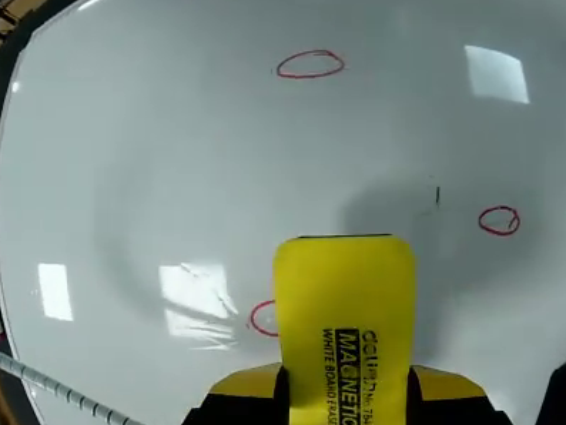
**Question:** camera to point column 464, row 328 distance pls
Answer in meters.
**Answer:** Approximately 0.153 m.

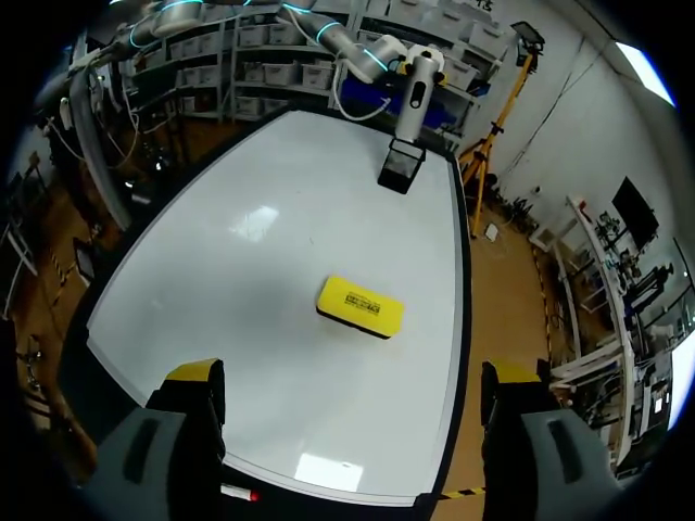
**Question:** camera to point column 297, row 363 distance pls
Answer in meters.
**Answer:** Approximately 0.256 m.

